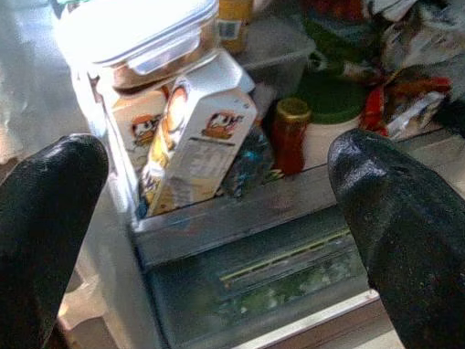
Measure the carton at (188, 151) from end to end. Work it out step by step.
Real size ≈ 18.5 cm
Opposite edges: (158, 213), (234, 61)
Size in pixels = √((234 - 158)² + (213 - 61)²) = 170 px
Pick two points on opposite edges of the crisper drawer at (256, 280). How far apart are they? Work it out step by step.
Real size ≈ 11.2 cm
Opposite edges: (242, 239), (273, 329)
Size in pixels = √((273 - 242)² + (329 - 239)²) = 95 px
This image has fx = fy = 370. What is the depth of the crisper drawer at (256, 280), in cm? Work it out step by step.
Depth = focal length × real size / size in pixels = 370 × 11.2 / 95 = 43.6 cm
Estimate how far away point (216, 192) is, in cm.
42.7
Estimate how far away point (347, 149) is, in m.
0.094
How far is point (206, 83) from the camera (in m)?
0.353
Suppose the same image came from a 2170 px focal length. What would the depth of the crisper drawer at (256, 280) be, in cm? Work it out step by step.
Depth = focal length × real size / size in pixels = 2170 × 11.2 / 95 = 255.8 cm
